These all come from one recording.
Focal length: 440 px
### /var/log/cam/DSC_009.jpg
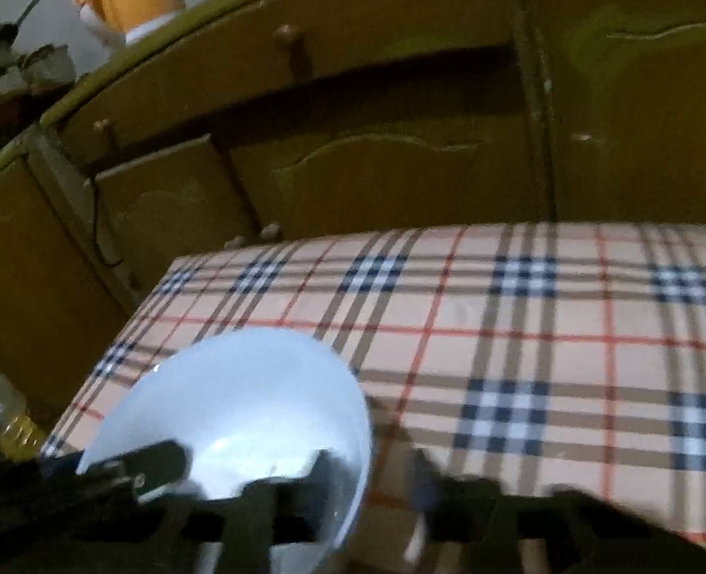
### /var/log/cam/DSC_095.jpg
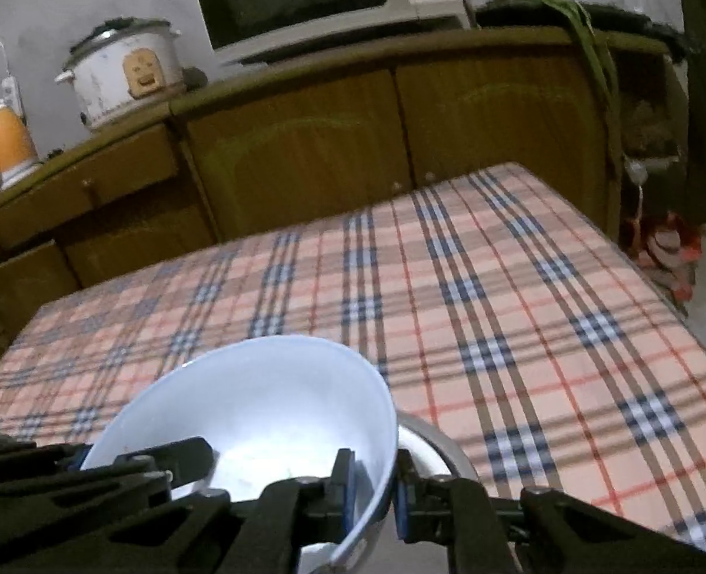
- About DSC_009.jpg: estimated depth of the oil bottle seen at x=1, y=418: 75.9cm
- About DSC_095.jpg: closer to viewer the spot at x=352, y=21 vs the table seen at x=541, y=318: the table seen at x=541, y=318
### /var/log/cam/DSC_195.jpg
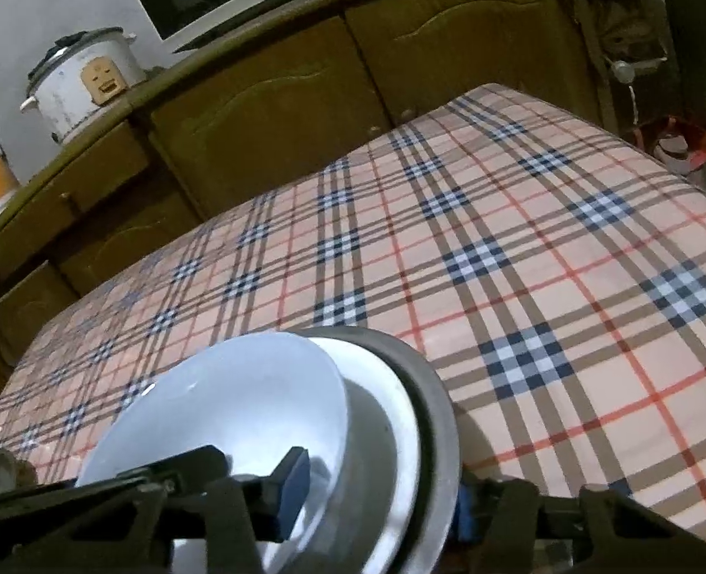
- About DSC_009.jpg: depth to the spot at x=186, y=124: 52.3cm
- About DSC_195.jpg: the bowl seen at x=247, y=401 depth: 17.5cm
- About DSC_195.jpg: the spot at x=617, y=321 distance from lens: 19.9cm
